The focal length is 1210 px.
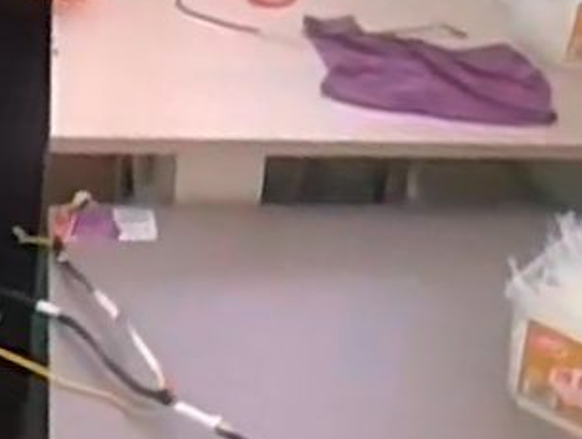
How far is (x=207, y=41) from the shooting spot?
1441 millimetres

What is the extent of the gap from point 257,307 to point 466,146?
297mm

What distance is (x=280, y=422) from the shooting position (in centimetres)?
116.8

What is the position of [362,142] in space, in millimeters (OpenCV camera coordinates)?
(78, -83, 1312)

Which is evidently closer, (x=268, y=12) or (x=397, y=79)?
(x=397, y=79)

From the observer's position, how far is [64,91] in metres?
1.298

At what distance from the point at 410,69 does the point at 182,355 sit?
444 mm

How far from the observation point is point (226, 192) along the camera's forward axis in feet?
4.340

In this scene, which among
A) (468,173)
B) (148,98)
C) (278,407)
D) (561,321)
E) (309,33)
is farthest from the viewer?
(468,173)

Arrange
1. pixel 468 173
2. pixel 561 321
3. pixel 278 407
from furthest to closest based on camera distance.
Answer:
pixel 468 173 → pixel 278 407 → pixel 561 321

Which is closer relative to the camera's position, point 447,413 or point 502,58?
point 447,413

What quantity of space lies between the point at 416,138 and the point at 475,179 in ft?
1.789

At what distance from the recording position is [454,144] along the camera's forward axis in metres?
1.326

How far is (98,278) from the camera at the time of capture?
1.194 m

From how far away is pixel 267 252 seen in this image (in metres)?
1.297

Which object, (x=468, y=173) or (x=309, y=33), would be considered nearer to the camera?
(x=309, y=33)

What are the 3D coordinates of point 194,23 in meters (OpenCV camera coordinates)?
(-0.118, -0.238, 1.477)

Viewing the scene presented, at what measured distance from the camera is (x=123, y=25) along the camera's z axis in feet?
4.764

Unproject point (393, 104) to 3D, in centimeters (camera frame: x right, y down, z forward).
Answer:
(11.4, -12.8, 134.4)

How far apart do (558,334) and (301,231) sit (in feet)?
1.258

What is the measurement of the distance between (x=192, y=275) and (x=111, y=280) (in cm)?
8.5

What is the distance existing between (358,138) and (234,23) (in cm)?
28.5

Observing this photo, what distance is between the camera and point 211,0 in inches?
61.64
